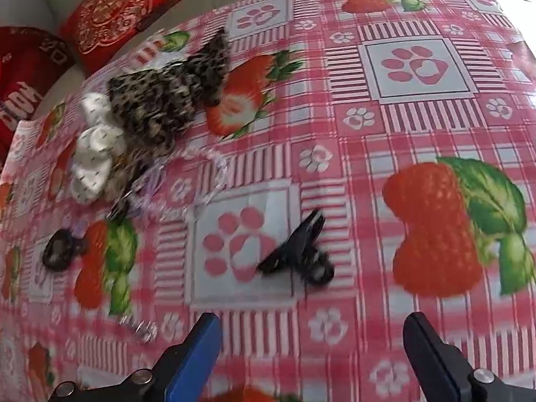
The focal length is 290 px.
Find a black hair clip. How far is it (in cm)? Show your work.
Position in the image: (299, 254)
Edge pixels: (287, 239), (329, 282)
Apparent span = sqrt((329 - 287)**2 + (282 - 239)**2) = 60 px
Physical span ~ 3.0 cm
Depth = focal length * physical span / apparent span = 290 * 3.0 / 60 = 14.5 cm
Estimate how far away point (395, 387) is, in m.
0.127
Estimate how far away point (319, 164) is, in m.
0.168
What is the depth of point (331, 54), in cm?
19.3
